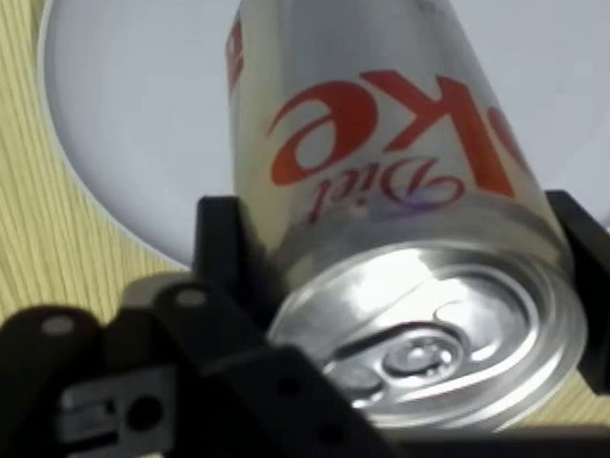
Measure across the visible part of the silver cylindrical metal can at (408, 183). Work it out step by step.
Real span ≈ 4.8 cm
Endpoints: (248, 221), (521, 157)
Span in pixels = √((521 - 248)² + (221 - 157)²) = 280 px
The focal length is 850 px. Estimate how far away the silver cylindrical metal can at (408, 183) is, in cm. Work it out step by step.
Depth = focal length × real span / span in pixels = 850 × 4.8 / 280 = 14.6 cm
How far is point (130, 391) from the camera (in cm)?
11.1
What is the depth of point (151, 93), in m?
0.351
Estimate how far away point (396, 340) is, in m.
0.135
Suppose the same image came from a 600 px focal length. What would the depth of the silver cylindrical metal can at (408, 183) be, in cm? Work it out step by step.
Depth = focal length × real span / span in pixels = 600 × 4.8 / 280 = 10.3 cm
